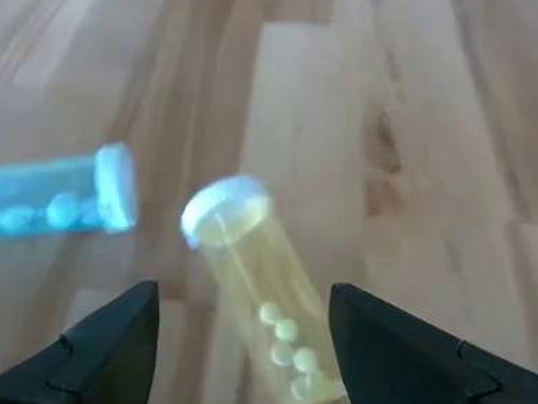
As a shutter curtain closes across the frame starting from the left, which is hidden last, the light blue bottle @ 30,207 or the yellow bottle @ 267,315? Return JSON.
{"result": "the yellow bottle"}
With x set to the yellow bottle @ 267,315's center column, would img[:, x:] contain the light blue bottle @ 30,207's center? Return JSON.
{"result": "no"}
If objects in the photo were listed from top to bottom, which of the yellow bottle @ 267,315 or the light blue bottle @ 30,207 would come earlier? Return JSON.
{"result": "the light blue bottle"}
